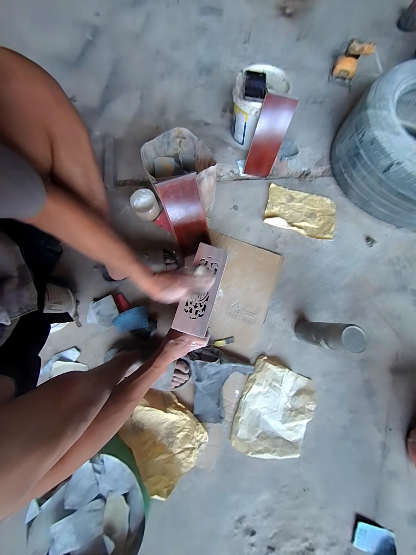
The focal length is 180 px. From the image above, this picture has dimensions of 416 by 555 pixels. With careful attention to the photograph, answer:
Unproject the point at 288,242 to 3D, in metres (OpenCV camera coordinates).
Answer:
(0.306, -0.132, 0.672)

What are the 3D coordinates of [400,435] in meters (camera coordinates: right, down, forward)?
(0.599, 0.492, 0.549)

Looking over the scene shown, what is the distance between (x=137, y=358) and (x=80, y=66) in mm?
1425

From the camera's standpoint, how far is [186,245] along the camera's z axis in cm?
62.1

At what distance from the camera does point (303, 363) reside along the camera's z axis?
0.576 m

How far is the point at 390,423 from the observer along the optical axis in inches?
21.68

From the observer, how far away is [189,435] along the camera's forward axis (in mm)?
511

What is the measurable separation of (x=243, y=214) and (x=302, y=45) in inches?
40.75

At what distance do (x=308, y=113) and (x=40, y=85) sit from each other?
994mm

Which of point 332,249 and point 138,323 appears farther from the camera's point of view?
point 332,249

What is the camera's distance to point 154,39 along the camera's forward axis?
2.972 ft

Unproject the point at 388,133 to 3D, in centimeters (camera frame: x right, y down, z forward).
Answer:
(54.6, -43.6, 53.3)

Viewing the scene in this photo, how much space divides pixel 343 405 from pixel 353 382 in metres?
0.078

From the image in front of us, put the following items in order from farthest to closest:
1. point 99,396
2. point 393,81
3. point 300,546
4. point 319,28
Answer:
point 319,28 > point 393,81 > point 300,546 > point 99,396

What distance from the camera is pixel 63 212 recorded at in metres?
0.291

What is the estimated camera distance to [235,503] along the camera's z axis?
50.5cm

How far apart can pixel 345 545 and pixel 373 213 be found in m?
1.019

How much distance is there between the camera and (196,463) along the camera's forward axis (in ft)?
1.663

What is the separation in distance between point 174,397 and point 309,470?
45.5 cm

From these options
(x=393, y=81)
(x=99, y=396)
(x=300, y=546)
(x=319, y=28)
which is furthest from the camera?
(x=319, y=28)

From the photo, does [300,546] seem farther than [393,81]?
No

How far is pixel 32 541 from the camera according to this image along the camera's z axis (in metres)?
0.397

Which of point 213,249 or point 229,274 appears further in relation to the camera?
point 229,274
